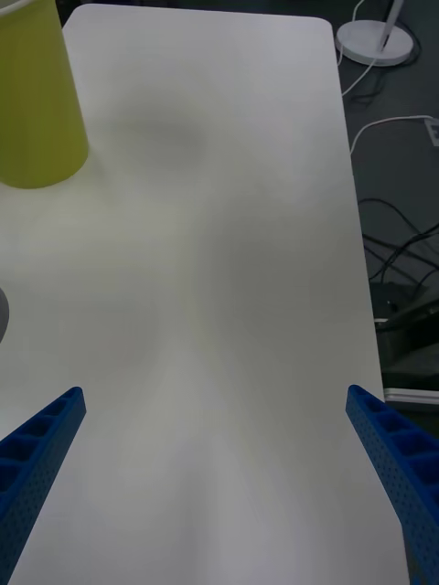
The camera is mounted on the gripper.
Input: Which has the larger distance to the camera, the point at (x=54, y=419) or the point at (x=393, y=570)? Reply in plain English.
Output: Between the point at (x=54, y=419) and the point at (x=393, y=570), the object deeper in the scene is the point at (x=393, y=570).
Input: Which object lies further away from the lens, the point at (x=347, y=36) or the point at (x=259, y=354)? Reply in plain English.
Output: As for the point at (x=347, y=36) and the point at (x=259, y=354), the farther away is the point at (x=347, y=36).
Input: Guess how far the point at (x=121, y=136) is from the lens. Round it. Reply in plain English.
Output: From the look of it, the point at (x=121, y=136) is 0.60 m from the camera.
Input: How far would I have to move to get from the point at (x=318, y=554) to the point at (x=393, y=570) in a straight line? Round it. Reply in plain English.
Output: distance from the point at (x=318, y=554) to the point at (x=393, y=570) is roughly 0.07 m
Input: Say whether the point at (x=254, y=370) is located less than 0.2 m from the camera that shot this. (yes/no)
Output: no
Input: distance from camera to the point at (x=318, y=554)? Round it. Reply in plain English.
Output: Along the camera's viewing axis, the point at (x=318, y=554) is 0.32 m out.
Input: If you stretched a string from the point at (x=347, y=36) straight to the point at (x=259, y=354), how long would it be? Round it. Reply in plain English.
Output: Between the point at (x=347, y=36) and the point at (x=259, y=354), the distance is 2.73 m.
